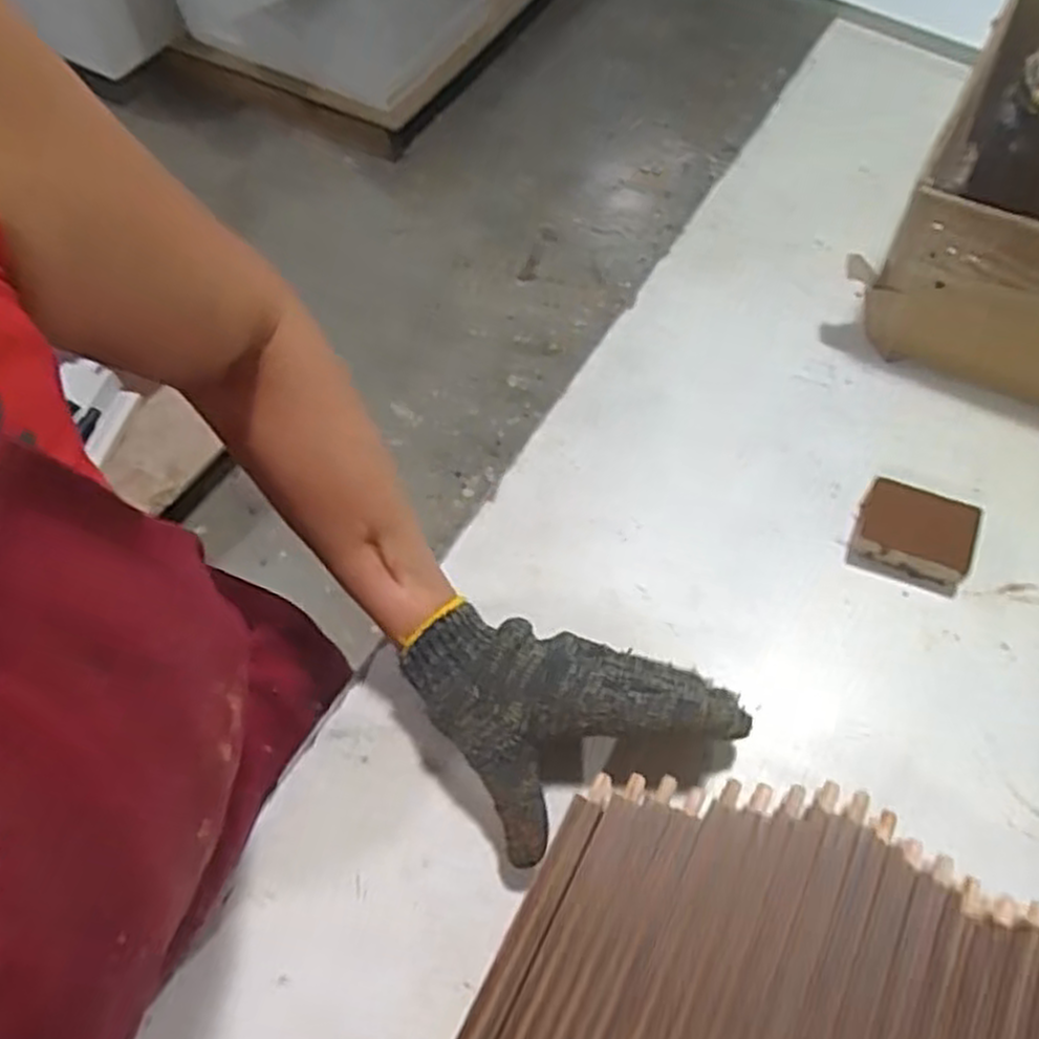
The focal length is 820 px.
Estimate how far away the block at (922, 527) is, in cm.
51.4
